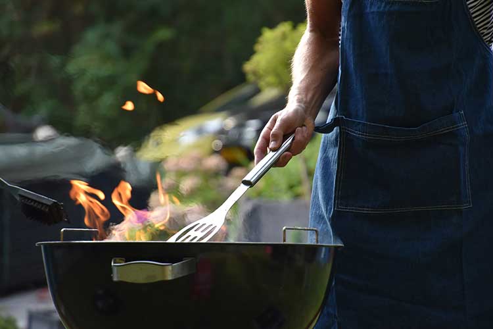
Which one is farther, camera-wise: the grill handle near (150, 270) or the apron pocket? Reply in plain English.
The apron pocket sits farther back.

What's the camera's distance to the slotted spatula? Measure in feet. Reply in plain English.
7.5 ft or so.

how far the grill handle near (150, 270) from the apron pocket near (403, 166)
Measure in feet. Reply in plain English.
Around 2.0 ft.

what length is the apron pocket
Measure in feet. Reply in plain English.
Around 0.9 ft long.

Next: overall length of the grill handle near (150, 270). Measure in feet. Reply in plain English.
It's about 0.5 ft long.

